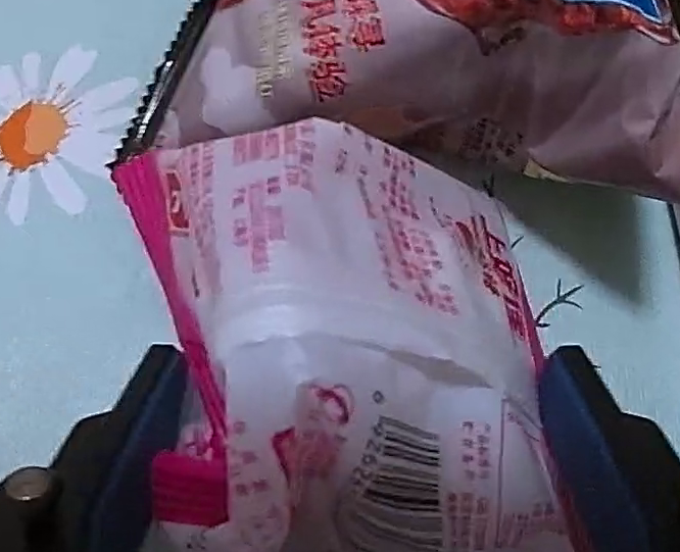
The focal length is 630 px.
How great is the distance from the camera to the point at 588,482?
8.3 cm

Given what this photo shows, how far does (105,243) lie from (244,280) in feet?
0.24

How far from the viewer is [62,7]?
17.5 centimetres

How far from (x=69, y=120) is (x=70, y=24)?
0.04 meters

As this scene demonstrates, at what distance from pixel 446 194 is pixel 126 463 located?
71 millimetres

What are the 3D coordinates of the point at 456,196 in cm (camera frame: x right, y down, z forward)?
(2.2, -1.5, 11.4)

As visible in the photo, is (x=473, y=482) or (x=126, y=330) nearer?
(x=473, y=482)

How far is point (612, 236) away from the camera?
0.15 meters

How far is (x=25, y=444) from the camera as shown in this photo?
12.1 cm

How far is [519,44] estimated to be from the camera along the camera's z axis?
0.344 feet

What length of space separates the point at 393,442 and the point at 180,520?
3.2 cm

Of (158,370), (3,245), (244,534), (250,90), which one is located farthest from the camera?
(3,245)

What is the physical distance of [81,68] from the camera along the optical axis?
164 mm

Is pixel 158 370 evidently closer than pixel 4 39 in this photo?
Yes

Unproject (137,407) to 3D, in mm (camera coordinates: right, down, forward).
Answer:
(-30, 20, 90)

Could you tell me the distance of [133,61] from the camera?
16.6 centimetres

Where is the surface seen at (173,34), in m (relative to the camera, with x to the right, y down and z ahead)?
(-0.051, -0.071, 0.173)

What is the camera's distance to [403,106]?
0.12 meters

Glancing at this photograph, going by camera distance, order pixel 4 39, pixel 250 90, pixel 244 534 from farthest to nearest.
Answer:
pixel 4 39
pixel 250 90
pixel 244 534

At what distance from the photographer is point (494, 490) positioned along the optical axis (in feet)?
0.27

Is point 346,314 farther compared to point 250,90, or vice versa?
point 250,90

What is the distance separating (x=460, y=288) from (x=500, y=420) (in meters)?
0.02
